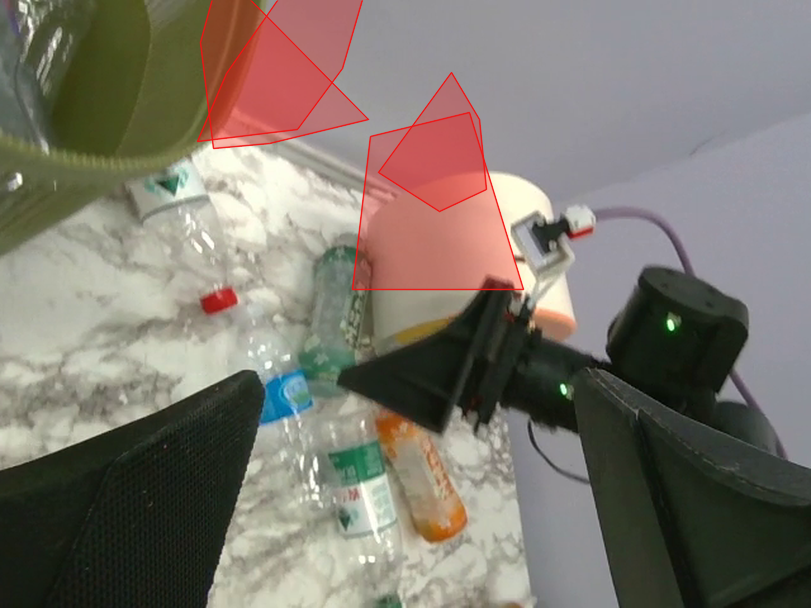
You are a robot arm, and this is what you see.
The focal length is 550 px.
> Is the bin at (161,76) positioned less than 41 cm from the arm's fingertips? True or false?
true
